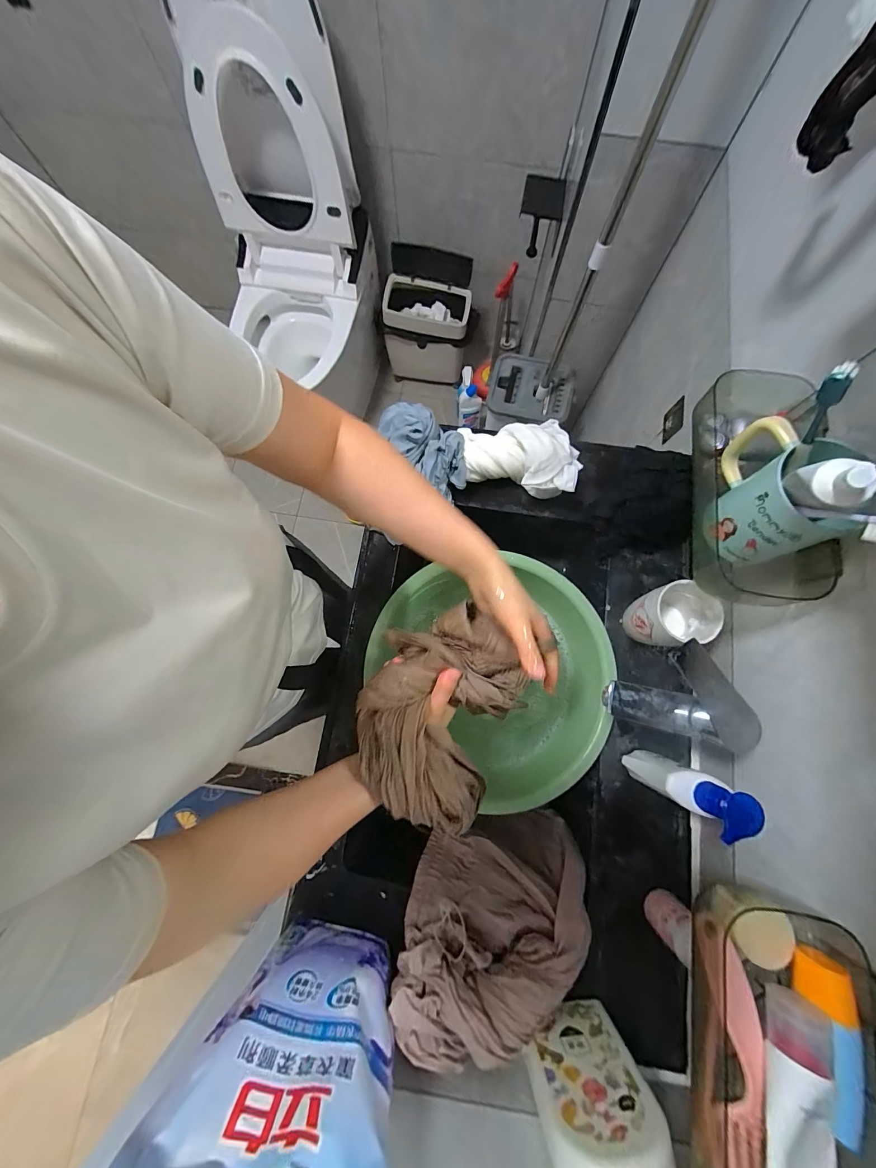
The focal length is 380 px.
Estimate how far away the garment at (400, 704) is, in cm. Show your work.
Edge pixels: (475, 604), (394, 818)
Actual size ~ 22.8 cm
Size in pixels = sqrt((475 - 394)**2 + (818 - 604)**2) = 229 px
Distance from the camera = focal length * actual size / size in pixels = 380 * 22.8 / 229 = 37.8 cm
